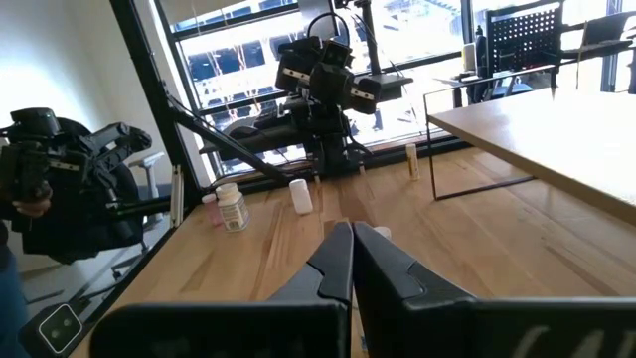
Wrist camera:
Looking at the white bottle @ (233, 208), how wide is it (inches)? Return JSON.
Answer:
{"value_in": 1.7}
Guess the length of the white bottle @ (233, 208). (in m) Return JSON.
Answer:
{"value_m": 0.088}
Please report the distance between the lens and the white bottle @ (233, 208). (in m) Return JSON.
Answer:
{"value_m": 0.582}
